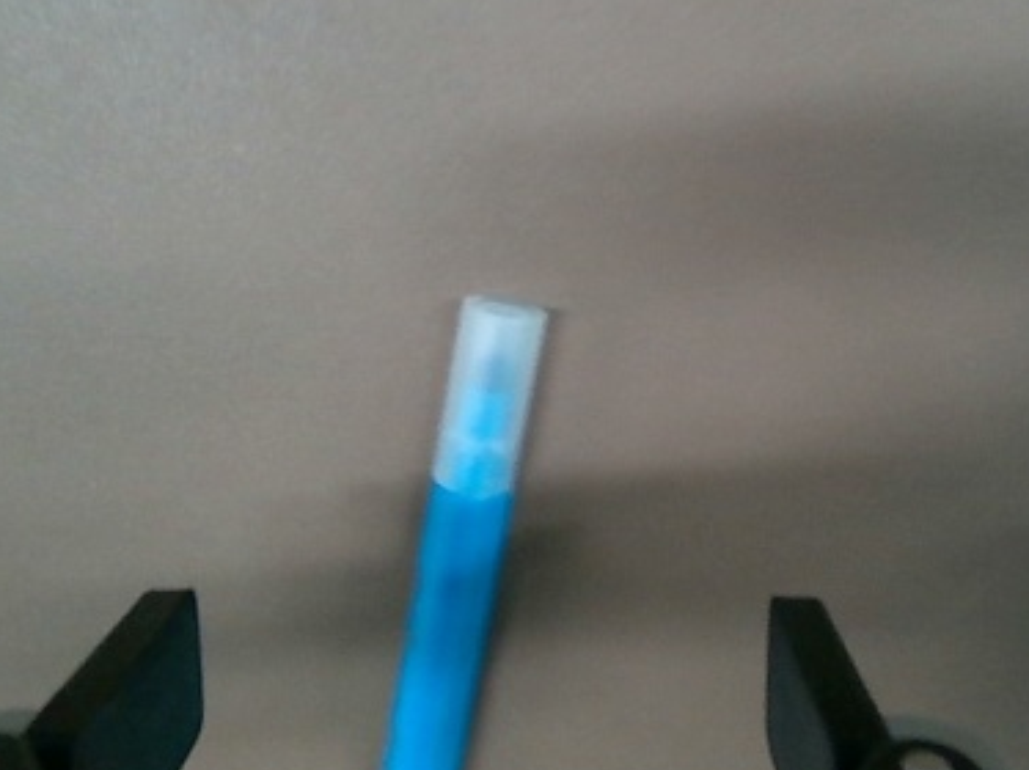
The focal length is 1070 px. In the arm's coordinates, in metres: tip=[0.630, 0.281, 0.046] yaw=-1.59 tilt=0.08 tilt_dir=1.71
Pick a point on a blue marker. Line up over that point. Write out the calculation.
Blue marker: at (452, 600)
Spot straight below the gripper: (528, 509)
Error right in the image ≈ -0.015 m
Error up in the image ≈ -0.017 m
Image right, in the arm's axes = (cos(yaw), sin(yaw)) = (cos(-1.59), sin(-1.59)) = (-0.019, -1.000)
Image up, in the arm's axes = (-sin(yaw), cos(yaw)) = (1.000, -0.019)
Move = error right × image right + error up × image up = -0.015 × (-0.019, -1.000) + (-0.017) × (1.000, -0.019) = (-0.017, 0.015) m
Target = tip + move = (0.630, 0.281) + (-0.017, 0.015) = (0.613, 0.296) m
Distance to move = √((-0.017)² + 0.015²) = 0.023 m
Already lined up (within 0.02 m)? 0.023 ≥ 0.02, so no
